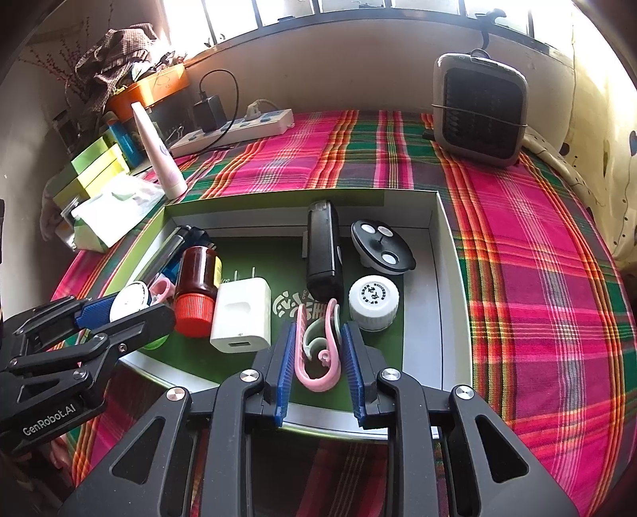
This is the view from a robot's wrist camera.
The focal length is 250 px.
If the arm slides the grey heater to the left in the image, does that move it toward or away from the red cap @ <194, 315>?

Toward.

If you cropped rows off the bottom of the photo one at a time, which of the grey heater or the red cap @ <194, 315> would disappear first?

The red cap.

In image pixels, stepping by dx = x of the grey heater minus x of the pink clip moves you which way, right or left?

Right.

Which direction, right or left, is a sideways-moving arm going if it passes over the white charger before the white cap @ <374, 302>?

Right.

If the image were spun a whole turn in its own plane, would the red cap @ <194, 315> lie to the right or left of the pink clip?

Left.

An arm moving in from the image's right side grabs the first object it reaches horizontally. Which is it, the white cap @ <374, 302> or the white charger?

The white cap.

